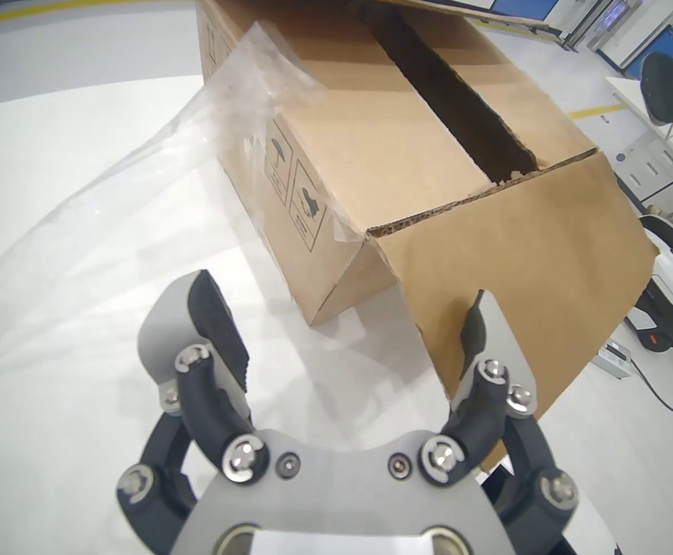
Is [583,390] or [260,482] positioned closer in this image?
[260,482]

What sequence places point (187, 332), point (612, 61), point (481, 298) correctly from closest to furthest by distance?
point (187, 332) → point (481, 298) → point (612, 61)

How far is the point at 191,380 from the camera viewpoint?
7.4cm

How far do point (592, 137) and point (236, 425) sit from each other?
3607mm

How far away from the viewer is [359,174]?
0.134 meters

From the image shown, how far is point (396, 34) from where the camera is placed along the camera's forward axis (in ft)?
0.823

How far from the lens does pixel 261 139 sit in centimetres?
16.9

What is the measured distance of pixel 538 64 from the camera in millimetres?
2818

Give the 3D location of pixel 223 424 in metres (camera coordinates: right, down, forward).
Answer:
(-0.028, 0.037, 0.066)

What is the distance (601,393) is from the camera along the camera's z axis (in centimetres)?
108.0

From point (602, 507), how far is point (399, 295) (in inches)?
58.30

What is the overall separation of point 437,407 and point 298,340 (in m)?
0.152

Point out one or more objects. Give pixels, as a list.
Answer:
- clear plastic film [149, 208]

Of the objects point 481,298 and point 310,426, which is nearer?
point 481,298

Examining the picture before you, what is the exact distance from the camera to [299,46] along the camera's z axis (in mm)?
169

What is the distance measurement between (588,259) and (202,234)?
331 mm

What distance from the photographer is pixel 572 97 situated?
2.650 meters

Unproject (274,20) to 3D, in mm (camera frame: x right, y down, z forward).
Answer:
(-43, -177, 175)
